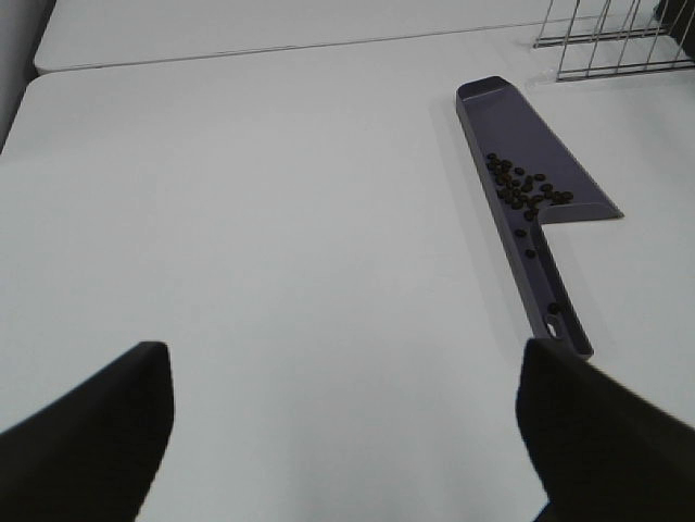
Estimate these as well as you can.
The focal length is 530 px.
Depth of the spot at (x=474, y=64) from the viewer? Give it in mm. From where the picture was taken, the spot at (x=474, y=64) is about 659 mm away.
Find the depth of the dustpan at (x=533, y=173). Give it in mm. The distance between the lens and the dustpan at (x=533, y=173) is 530 mm.
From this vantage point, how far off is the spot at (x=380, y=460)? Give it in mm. The camera sees the spot at (x=380, y=460) at a depth of 356 mm.
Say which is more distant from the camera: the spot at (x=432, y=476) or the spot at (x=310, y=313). Of the two, the spot at (x=432, y=476) and the spot at (x=310, y=313), the farther is the spot at (x=310, y=313).
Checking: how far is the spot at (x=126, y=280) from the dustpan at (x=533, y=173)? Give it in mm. The Euclidean distance from the spot at (x=126, y=280) to the dustpan at (x=533, y=173) measures 392 mm.
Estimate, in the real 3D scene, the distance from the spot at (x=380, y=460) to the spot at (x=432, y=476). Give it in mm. The segment joining the spot at (x=380, y=460) and the spot at (x=432, y=476) has a length of 35 mm.
